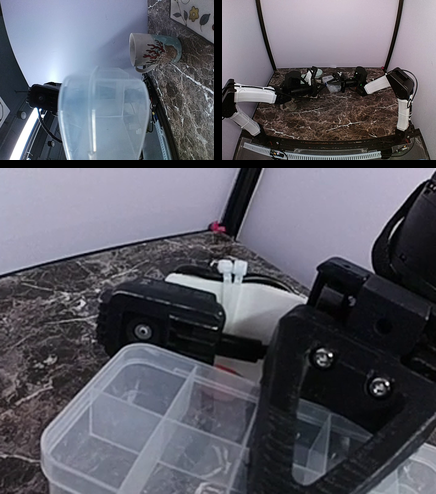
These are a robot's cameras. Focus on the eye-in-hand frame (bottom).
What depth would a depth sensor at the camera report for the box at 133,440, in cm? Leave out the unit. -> 11.5
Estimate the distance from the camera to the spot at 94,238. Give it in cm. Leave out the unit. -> 62.7
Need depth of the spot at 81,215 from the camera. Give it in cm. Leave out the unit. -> 58.2
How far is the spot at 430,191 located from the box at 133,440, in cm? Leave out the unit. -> 18.1
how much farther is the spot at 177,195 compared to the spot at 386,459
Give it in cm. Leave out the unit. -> 60.2
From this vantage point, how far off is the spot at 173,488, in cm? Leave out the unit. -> 10.3
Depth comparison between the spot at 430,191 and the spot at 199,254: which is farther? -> spot at 199,254
